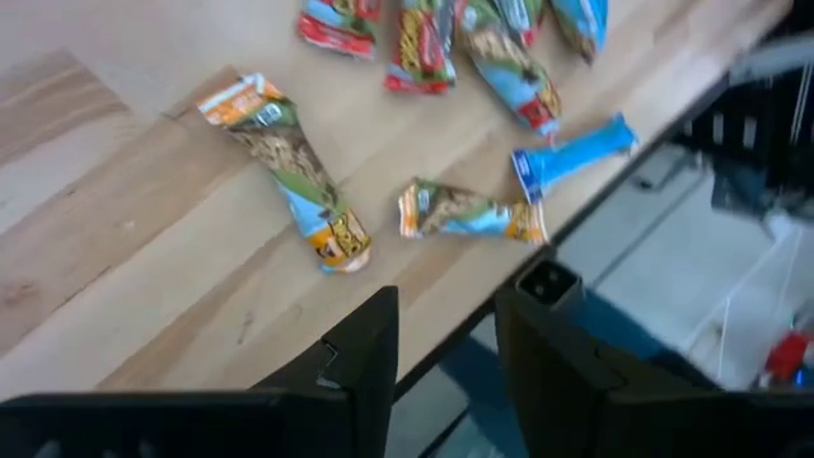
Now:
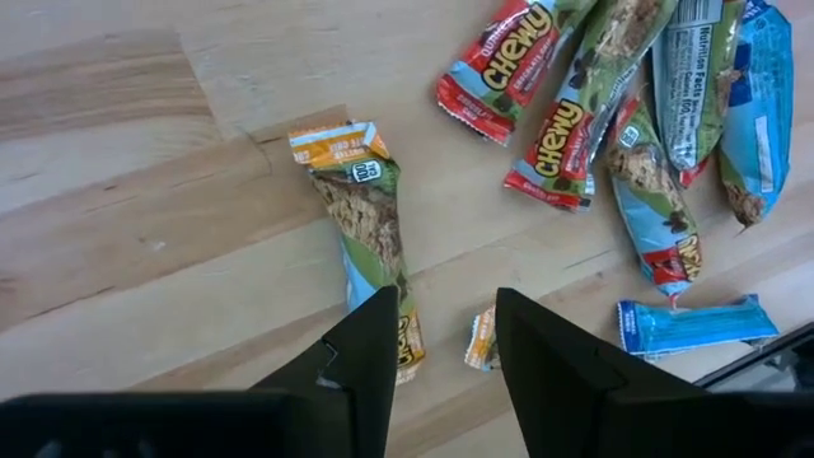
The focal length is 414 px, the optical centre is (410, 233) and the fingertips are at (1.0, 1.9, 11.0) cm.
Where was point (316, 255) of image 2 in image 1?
[256, 191]
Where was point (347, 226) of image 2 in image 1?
[271, 161]
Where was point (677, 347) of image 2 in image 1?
[566, 172]
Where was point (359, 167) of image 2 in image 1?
[261, 112]
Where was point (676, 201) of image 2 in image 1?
[523, 60]
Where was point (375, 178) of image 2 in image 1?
[278, 117]
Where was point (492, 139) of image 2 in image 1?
[361, 55]
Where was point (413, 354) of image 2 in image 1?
[361, 241]
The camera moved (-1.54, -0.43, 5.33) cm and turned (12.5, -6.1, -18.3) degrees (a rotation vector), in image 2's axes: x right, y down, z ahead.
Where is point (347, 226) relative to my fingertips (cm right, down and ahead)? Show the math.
In image 1: (271, 161)
Lens distortion: small, but the shift is too small to rely on once the turn is undone
Estimated depth ~ 16.1 cm
Right of the camera = (x - centre x) * depth / focal length = (347 - 410) * 16.1 / 414 = -2.5 cm
Down from the camera = (y - centre y) * depth / focal length = (226 - 233) * 16.1 / 414 = -0.3 cm
From the fingertips = (right, down, depth) - fingertips = (-2.5, -0.3, 16.1) - (1.0, 1.9, 11.0) = (-3.5, -2.2, 5.1) cm
Is that point where the fingertips would close? no
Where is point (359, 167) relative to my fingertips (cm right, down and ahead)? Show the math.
In image 1: (261, 112)
Lens distortion: small, but the shift is too small to rely on once the turn is undone
Estimated depth ~ 15.7 cm
Right of the camera = (x - centre x) * depth / focal length = (359 - 410) * 15.7 / 414 = -1.9 cm
Down from the camera = (y - centre y) * depth / focal length = (167 - 233) * 15.7 / 414 = -2.5 cm
From the fingertips = (right, down, depth) - fingertips = (-1.9, -2.5, 15.7) - (1.0, 1.9, 11.0) = (-2.9, -4.4, 4.7) cm
Is that point where the fingertips would close? no
